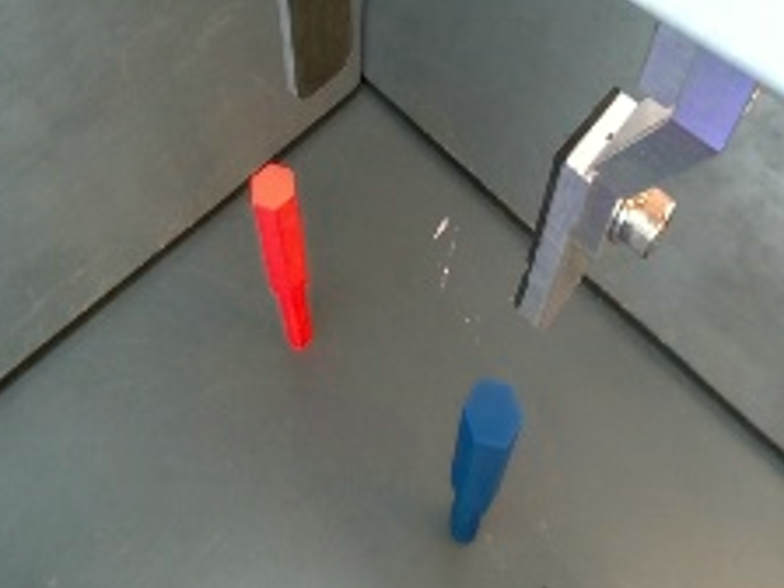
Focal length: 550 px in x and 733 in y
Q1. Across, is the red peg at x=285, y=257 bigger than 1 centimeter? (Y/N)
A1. Y

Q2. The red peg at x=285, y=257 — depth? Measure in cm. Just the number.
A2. 27.4

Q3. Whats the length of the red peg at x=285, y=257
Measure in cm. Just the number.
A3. 10.0

